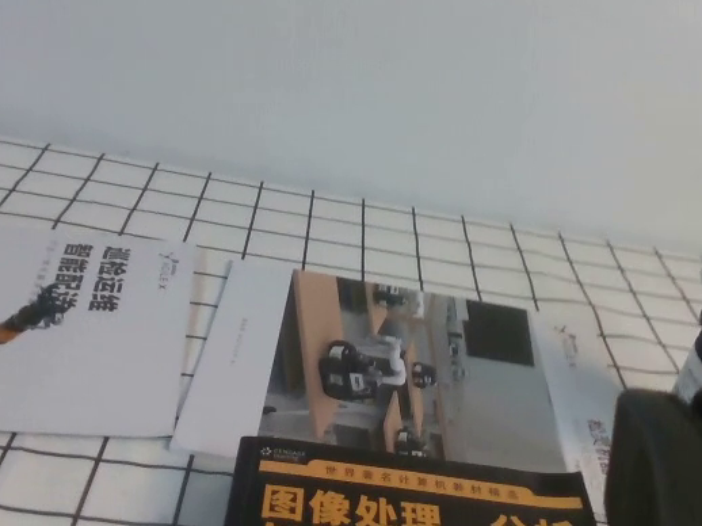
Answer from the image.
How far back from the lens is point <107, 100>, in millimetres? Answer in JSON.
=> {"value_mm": 772}
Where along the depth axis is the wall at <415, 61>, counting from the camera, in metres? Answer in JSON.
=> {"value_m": 0.737}
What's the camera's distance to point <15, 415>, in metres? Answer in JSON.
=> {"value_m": 0.475}
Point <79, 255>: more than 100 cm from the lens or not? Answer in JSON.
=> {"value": false}
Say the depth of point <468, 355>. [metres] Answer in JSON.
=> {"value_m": 0.602}
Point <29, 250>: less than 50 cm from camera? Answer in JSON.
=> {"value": false}
